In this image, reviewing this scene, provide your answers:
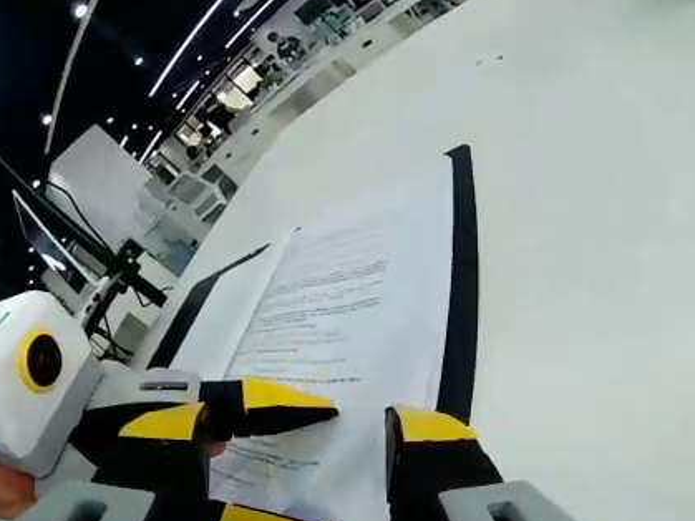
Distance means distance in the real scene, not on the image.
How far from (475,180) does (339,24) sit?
18.769 feet

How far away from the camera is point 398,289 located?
20.6 cm

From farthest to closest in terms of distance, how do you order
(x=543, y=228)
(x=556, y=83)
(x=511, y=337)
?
(x=556, y=83), (x=543, y=228), (x=511, y=337)

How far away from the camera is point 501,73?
12.32 inches

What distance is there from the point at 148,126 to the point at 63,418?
600.3 cm

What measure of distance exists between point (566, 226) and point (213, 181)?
3403 mm

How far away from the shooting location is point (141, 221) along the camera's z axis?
3.821 meters

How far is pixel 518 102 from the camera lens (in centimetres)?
26.0

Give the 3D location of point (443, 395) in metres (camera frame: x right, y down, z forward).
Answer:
(0.045, 0.059, 0.145)

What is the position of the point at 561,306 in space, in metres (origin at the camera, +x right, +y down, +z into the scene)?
(0.096, 0.020, 0.135)

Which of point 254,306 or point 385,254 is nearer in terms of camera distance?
point 385,254

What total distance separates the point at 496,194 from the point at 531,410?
0.140 meters

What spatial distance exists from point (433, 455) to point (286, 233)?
34.1 cm

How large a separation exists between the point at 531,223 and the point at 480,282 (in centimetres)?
4.6

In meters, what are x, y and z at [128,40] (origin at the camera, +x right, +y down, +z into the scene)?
(-2.638, -2.845, 3.148)

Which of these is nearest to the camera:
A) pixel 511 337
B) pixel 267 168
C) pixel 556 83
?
pixel 511 337

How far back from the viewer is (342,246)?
0.287 m

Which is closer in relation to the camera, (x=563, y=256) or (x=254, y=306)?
(x=563, y=256)

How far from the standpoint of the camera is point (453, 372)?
15.1 centimetres

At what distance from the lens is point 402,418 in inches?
3.90

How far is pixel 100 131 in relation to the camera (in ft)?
12.741

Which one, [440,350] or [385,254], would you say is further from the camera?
[385,254]

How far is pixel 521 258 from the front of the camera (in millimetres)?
168
